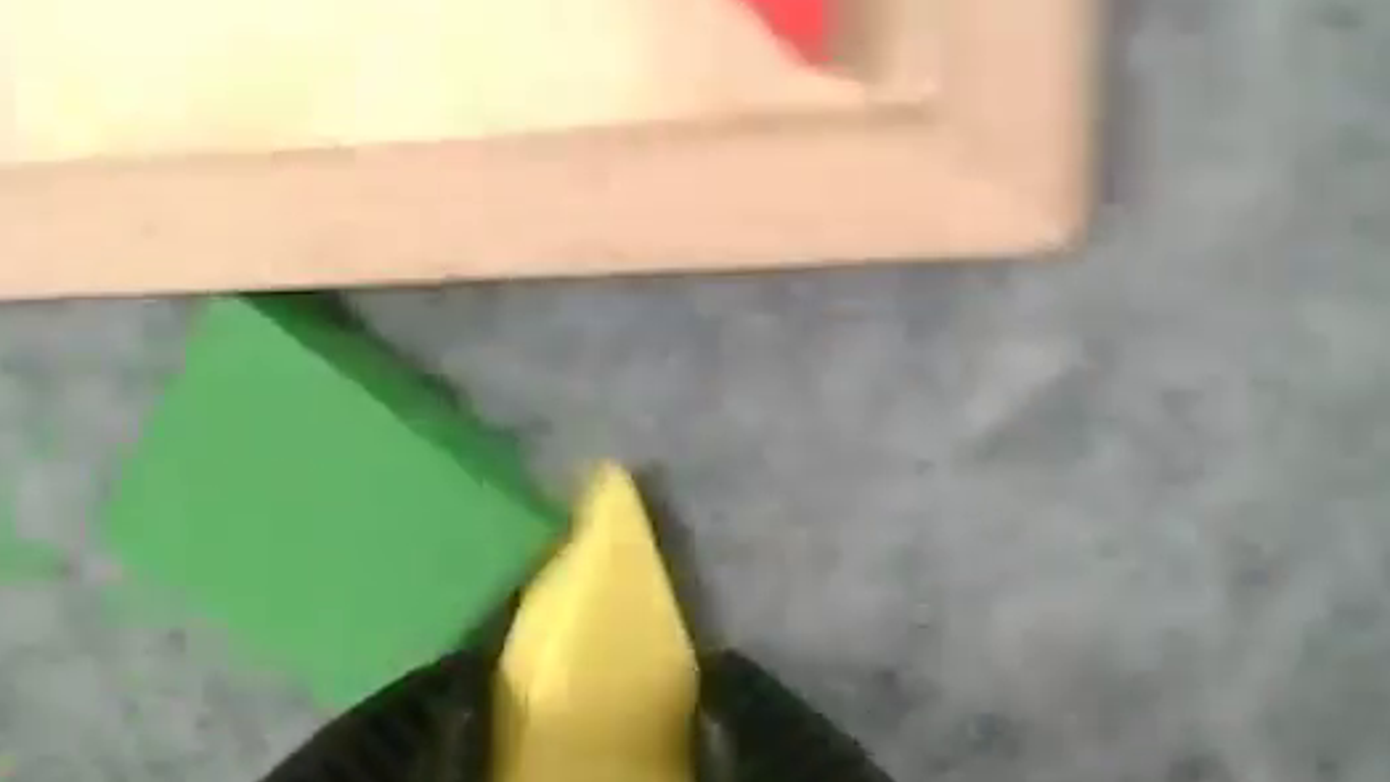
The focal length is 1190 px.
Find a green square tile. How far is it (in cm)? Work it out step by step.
Position in the image: (306, 531)
Endpoints: (154, 408), (485, 610)
Span in the image = √((485 − 154)² + (610 − 408)²) = 388 px
True span ≈ 3.7 cm
Distance = focal length × true span / span in the image = 1190 × 3.7 / 388 = 11.3 cm
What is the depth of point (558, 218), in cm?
9.7
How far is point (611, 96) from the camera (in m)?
0.100
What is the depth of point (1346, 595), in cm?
11.0
